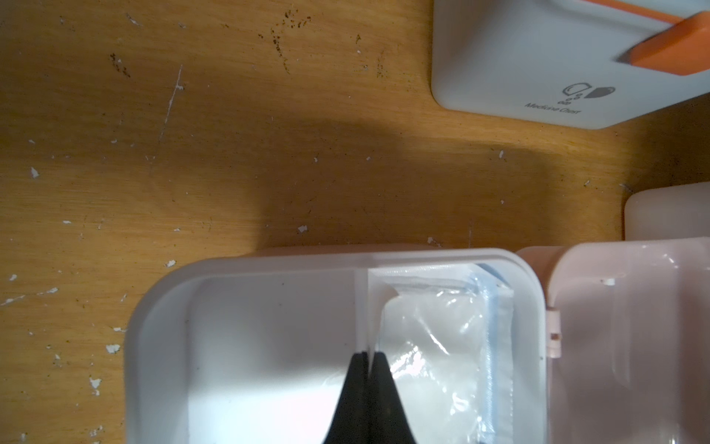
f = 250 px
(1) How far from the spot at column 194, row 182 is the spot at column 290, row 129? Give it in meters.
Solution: Approximately 0.084m
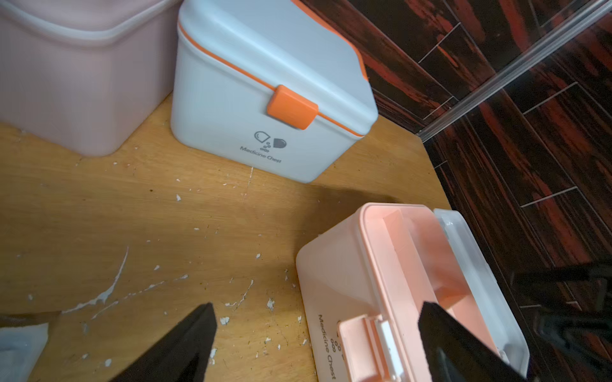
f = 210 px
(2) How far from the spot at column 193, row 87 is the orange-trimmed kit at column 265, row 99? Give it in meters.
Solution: Approximately 0.067m
